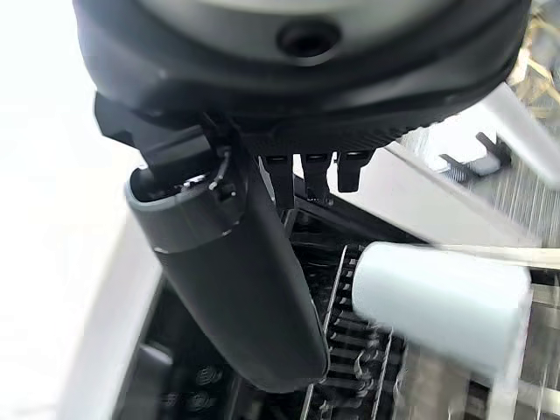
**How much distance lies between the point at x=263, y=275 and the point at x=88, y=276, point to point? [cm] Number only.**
18.9

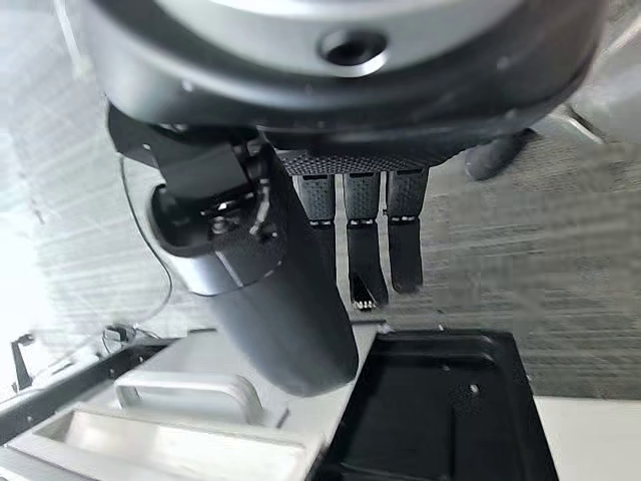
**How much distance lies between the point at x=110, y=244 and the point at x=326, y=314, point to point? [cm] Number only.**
122.0

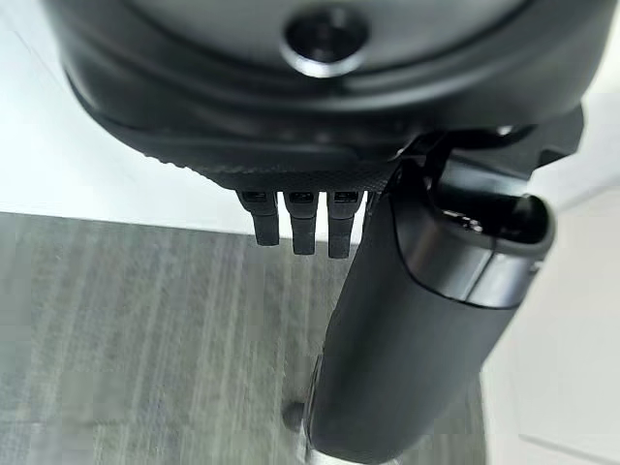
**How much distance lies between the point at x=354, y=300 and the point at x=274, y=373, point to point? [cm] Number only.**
56.3

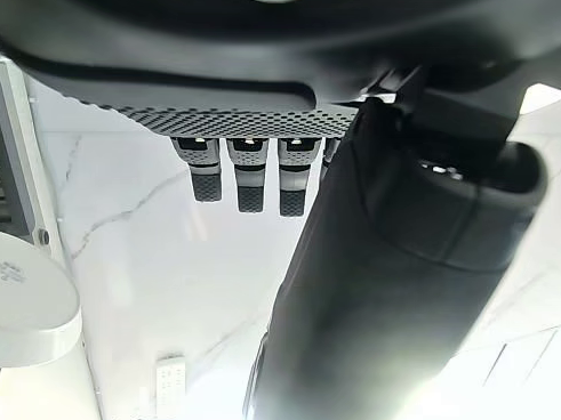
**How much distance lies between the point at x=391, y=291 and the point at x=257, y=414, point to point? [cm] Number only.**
5.7

